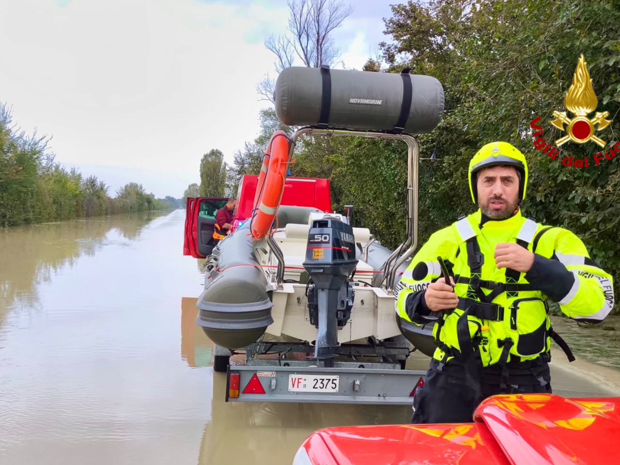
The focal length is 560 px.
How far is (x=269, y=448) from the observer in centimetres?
383

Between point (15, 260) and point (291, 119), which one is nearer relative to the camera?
point (291, 119)

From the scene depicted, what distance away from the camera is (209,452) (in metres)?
3.72

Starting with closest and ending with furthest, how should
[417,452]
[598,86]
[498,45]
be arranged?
[417,452]
[598,86]
[498,45]

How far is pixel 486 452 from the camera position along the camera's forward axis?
1.41 m

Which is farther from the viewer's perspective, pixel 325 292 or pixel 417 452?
pixel 325 292

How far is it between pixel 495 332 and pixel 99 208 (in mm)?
64313

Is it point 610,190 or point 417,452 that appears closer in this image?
point 417,452

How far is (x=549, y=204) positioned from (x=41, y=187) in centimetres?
4013

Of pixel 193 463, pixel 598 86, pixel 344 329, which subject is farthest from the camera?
pixel 598 86

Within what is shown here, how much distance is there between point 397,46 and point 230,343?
1389 centimetres

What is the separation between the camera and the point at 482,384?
6.89 feet

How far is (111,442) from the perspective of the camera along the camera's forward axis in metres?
3.76

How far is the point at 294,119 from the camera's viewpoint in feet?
13.3

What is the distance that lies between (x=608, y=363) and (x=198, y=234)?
6.33 meters

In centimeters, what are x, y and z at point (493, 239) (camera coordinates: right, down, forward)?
(68, 3, 208)

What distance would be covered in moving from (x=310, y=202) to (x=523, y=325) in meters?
7.11

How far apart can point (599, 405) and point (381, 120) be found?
9.33 feet

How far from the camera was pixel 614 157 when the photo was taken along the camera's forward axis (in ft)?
18.2

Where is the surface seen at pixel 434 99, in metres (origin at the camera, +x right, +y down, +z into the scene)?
(0.92, -0.99, 4.16)

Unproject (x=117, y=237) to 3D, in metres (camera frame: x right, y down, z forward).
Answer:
(-8.37, 0.24, 24.32)

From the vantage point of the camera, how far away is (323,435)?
1591mm

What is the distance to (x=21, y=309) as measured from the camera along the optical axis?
7.93 metres
